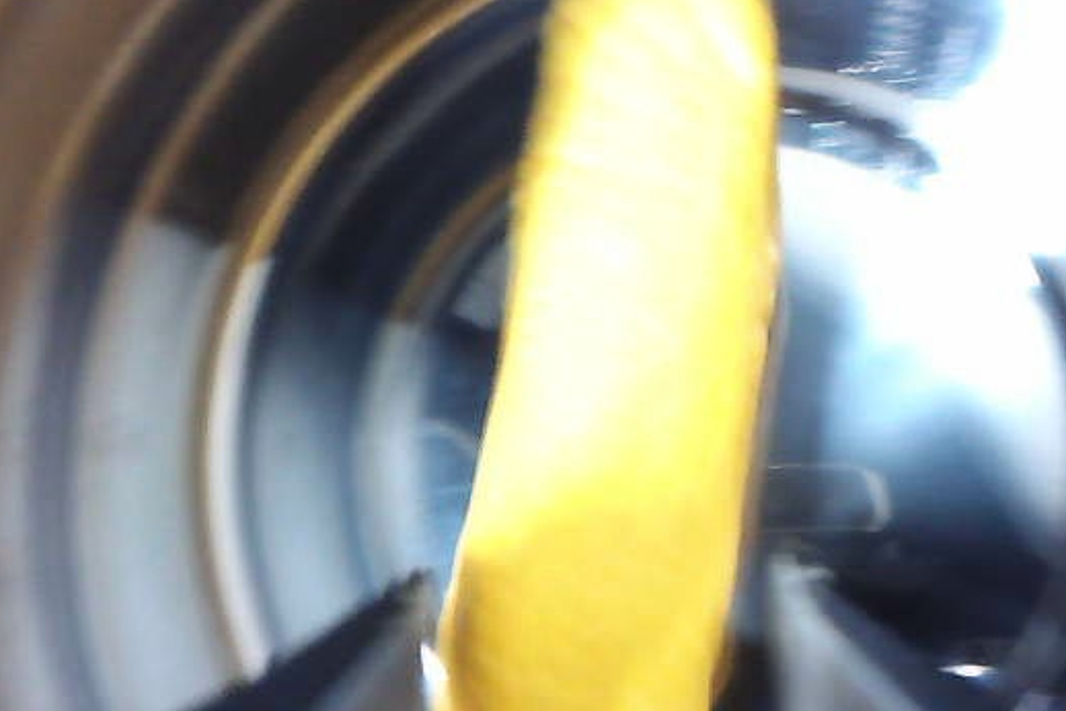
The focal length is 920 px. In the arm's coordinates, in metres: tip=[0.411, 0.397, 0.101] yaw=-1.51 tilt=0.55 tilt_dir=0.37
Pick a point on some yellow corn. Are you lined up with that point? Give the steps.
Yellow corn: pixel (615, 397)
Where the gripper would land: (619, 593)
Offset right in the image ≈ 0.002 m
Offset up in the image ≈ 0.026 m
Image right, in the arm's axes = (cos(yaw), sin(yaw)) = (cos(-1.51), sin(-1.51)) = (0.061, -0.998)
Image up, in the arm's axes = (-sin(yaw), cos(yaw)) = (0.998, 0.061)
Move = offset right × image right + offset up × image up = 0.002 × (0.061, -0.998) + 0.026 × (0.998, 0.061) = (0.026, 0.000) m
Target = tip + move = (0.411, 0.397) + (0.026, 0.000) = (0.437, 0.397) m
Length of the move = √(0.026² + 0.000²) = 0.026 m
Lined up (within 0.02 m)? 0.026 ≥ 0.02, so no
